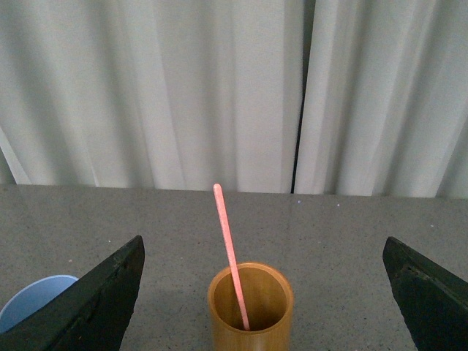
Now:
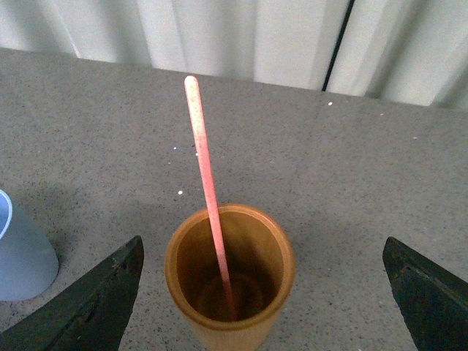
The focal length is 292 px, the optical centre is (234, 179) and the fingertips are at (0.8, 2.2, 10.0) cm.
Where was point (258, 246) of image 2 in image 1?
[265, 295]
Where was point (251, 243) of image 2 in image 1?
[260, 295]
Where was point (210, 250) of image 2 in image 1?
[232, 304]
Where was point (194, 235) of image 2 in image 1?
[222, 288]
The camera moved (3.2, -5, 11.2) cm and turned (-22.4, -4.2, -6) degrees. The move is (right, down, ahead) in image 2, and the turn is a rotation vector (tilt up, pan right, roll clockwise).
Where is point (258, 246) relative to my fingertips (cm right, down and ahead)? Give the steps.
In image 1: (265, 295)
Lens distortion: small
Without the rotation = (265, 295) rotated by (22.4, 4.2, 6) degrees = (278, 179)
Shift in y = 179 − 246 = -67 px
Pixels from centre = 179 − 179 = 0 px
Depth = (focal length × move down − pixels from centre × move ahead) ÷ shift = (292 × (-5) − 0 × 11.2) ÷ (-67) = (-1460 − 0) ÷ (-67) = -1460 ÷ (-67) = 21.8 cm
Right of the camera = (x − centre x) × depth ÷ focal length = (258 − 234) × 21.8 ÷ 292 = 1.8 cm
Down from the camera = (y − centre y) × depth ÷ focal length = (246 − 179) × 21.8 ÷ 292 = 5.0 cm
Offset = (right, down, depth) − fingertips = (1.8, 5.0, 21.8) − (0.8, 2.2, 10.0) = (1.0, 2.8, 11.8) cm
Between the fingers? no
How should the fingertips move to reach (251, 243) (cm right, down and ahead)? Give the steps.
In image 1: (260, 295)
Lens distortion: small
Without the rotation = (260, 295) rotated by (22.4, 4.2, 6) degrees = (274, 179)
Shift in y = 179 − 243 = -64 px
Pixels from centre = 179 − 179 = 0 px
Depth = (focal length × move down − pixels from centre × move ahead) ÷ shift = (292 × (-5) − 0 × 11.2) ÷ (-64) = (-1460 − 0) ÷ (-64) = -1460 ÷ (-64) = 22.8 cm
Right of the camera = (x − centre x) × depth ÷ focal length = (251 − 234) × 22.8 ÷ 292 = 1.3 cm
Down from the camera = (y − centre y) × depth ÷ focal length = (243 − 179) × 22.8 ÷ 292 = 5.0 cm
Offset = (right, down, depth) − fingertips = (1.3, 5.0, 22.8) − (0.8, 2.2, 10.0) = (0.5, 2.8, 12.8) cm
Between the fingers? no
